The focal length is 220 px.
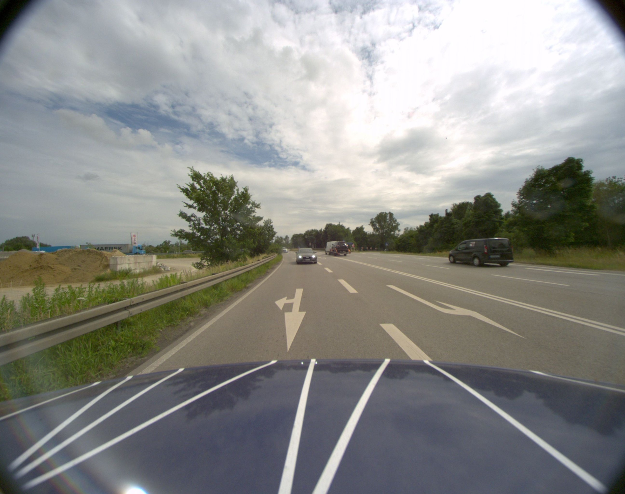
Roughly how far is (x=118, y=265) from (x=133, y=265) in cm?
216

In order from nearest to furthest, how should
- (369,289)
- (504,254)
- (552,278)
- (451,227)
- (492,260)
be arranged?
(369,289), (552,278), (504,254), (492,260), (451,227)

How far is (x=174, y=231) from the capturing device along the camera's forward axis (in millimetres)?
16842

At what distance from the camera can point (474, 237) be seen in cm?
2928

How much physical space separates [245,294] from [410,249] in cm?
5369

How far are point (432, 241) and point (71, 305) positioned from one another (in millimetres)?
49250

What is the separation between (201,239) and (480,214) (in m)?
32.2

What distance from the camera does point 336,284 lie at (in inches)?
380

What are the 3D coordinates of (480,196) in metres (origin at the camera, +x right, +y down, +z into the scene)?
(22.48, -7.09, 29.55)

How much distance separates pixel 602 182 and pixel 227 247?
120 feet

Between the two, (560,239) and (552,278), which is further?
(560,239)

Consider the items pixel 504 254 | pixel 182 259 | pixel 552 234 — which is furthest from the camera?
pixel 182 259

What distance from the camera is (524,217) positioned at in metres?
21.7

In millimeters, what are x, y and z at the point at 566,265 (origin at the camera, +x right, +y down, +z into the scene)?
(16015, 1045, 13903)

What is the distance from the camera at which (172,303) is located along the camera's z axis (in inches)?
186

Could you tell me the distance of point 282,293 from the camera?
8018 mm

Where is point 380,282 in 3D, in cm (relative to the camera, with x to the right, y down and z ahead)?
(299, 148, 989)

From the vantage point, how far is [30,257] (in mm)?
24595

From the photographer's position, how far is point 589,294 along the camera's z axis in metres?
6.56

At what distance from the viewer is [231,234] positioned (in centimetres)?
1675

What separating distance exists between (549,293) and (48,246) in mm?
110382

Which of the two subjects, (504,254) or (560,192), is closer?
(504,254)

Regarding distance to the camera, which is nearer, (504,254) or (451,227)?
(504,254)
